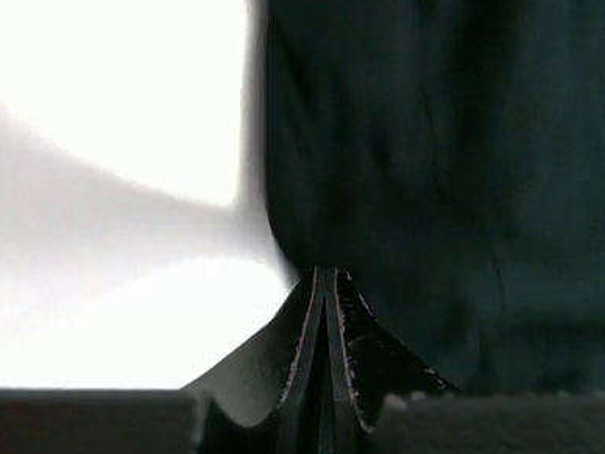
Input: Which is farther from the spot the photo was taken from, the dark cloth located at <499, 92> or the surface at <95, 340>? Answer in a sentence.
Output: From the camera's viewpoint, the farther of the dark cloth located at <499, 92> and the surface at <95, 340> is the dark cloth located at <499, 92>.
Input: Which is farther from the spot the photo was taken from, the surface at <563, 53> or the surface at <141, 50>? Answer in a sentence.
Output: From the camera's viewpoint, the farther of the surface at <563, 53> and the surface at <141, 50> is the surface at <563, 53>.
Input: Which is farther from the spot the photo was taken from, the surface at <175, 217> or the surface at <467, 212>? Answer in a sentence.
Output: From the camera's viewpoint, the farther of the surface at <175, 217> and the surface at <467, 212> is the surface at <467, 212>.
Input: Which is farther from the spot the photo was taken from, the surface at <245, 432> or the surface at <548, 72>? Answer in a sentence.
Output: From the camera's viewpoint, the farther of the surface at <245, 432> and the surface at <548, 72> is the surface at <548, 72>.
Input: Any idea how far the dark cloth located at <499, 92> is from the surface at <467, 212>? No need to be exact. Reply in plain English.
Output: Straight-line distance, the dark cloth located at <499, 92> to the surface at <467, 212>: 0.04 m.
